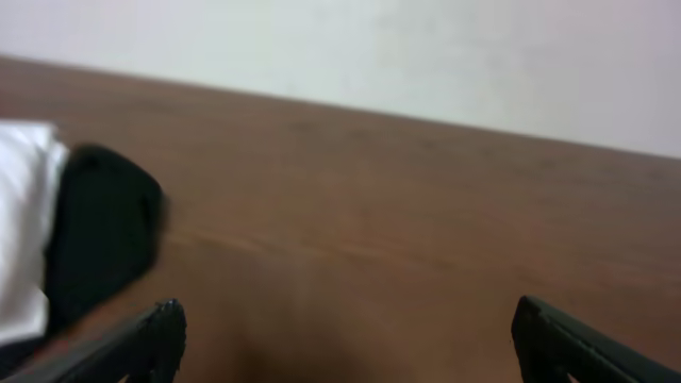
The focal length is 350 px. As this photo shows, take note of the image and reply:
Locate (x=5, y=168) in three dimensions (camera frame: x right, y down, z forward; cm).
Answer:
(-21.8, -1.5, 22.1)

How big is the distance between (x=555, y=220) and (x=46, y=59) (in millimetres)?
778

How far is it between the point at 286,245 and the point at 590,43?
0.580 metres

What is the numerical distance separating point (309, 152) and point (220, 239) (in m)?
0.181

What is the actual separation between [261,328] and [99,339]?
7.50 inches

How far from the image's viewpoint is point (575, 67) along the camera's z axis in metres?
0.570

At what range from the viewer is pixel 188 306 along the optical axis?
0.818ft

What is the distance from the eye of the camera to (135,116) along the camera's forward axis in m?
0.443

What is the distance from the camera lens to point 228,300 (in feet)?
0.849

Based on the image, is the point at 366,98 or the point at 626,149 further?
the point at 626,149

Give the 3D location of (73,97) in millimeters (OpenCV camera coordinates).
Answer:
(-358, -126, 454)

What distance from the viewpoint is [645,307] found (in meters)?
0.330

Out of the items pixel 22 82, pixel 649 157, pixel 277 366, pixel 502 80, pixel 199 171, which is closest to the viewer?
pixel 277 366

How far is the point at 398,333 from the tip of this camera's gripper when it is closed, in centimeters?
18.8

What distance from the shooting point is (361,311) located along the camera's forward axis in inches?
10.73

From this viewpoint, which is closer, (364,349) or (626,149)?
(364,349)

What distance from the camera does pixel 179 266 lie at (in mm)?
275

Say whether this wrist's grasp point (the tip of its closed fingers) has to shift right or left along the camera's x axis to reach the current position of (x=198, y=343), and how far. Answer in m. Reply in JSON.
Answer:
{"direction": "left", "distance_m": 0.096}

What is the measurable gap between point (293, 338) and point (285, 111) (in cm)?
37.0

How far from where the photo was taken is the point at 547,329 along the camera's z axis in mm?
78

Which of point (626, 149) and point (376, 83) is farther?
point (626, 149)

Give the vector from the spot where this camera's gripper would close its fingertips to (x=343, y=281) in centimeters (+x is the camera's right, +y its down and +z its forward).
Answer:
(0.1, 4.2, 19.7)

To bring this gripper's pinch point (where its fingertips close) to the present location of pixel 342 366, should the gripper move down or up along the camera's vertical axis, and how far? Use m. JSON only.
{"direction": "down", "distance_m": 0.085}

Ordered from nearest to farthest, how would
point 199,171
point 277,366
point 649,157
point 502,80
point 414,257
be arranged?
point 277,366
point 414,257
point 199,171
point 502,80
point 649,157

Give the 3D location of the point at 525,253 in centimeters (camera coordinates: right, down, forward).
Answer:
(19.1, 6.5, 36.2)

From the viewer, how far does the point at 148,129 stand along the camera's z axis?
0.425m

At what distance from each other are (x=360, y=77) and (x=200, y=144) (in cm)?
28.6
